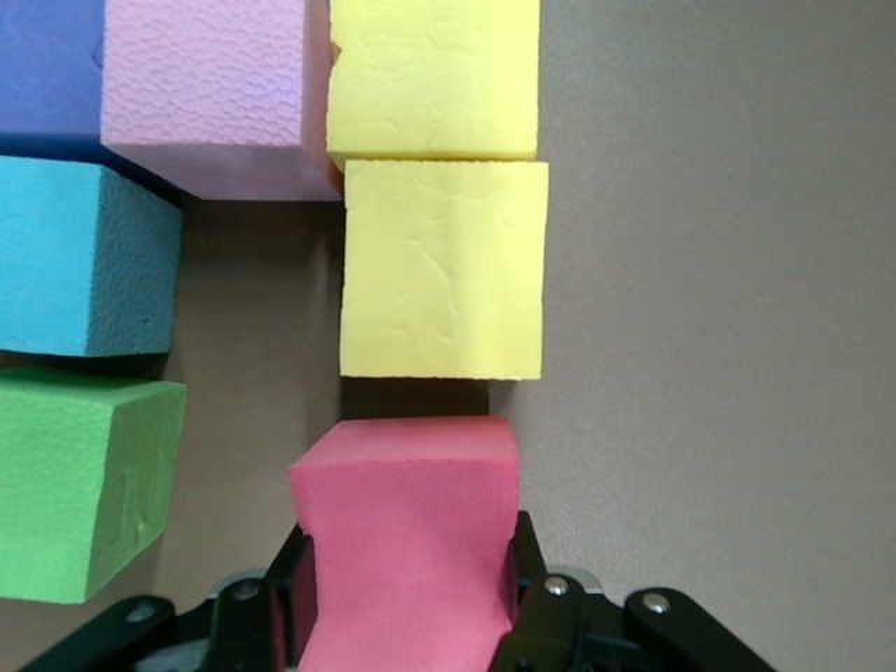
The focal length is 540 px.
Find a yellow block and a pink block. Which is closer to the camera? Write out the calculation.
Yellow block: at (445, 234), depth ≈ 15.8 cm
Pink block: at (406, 503), depth ≈ 13.8 cm
Comparison: 13.8 < 15.8
Answer: pink block
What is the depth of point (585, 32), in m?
0.22
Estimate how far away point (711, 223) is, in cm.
21.7
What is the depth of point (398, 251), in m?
0.16
